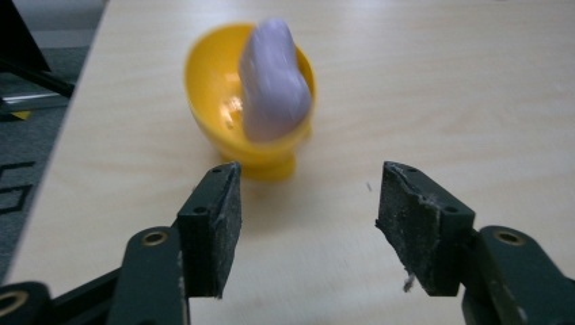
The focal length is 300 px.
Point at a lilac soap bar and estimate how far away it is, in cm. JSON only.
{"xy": [275, 91], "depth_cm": 14.8}
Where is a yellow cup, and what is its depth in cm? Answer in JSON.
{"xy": [212, 83], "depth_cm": 20.1}
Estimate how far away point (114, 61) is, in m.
0.27
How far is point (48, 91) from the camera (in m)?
1.25
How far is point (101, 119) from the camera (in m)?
0.22
